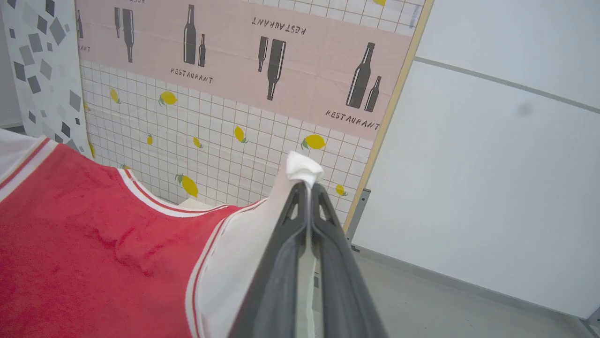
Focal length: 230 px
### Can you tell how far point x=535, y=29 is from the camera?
67.4 cm

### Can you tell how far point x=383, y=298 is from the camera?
94.5 cm

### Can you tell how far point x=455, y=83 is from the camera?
78.3 cm

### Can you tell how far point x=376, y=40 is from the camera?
64.3 cm

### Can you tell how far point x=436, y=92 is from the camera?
80.7 cm

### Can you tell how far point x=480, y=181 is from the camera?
86.7 cm

